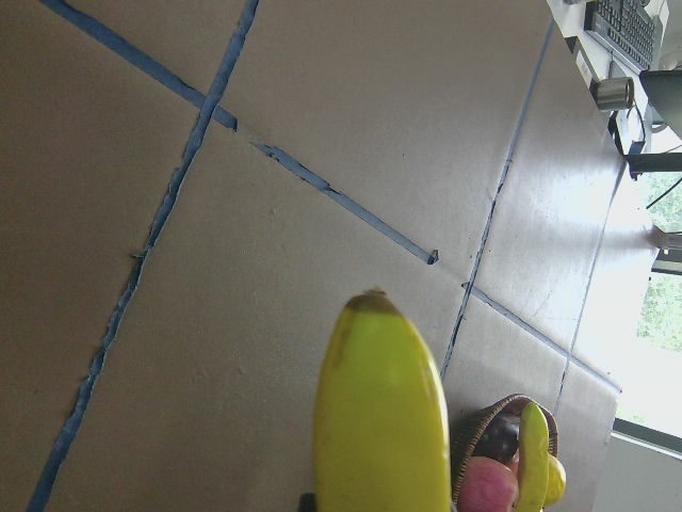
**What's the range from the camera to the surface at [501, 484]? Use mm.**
567 millimeters

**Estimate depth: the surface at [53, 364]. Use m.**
0.288 meters

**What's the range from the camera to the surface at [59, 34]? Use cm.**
26.9 centimeters

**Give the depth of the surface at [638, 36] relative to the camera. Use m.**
1.209 meters

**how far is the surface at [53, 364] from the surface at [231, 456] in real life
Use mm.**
158 millimeters

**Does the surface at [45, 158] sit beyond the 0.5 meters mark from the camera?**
nope

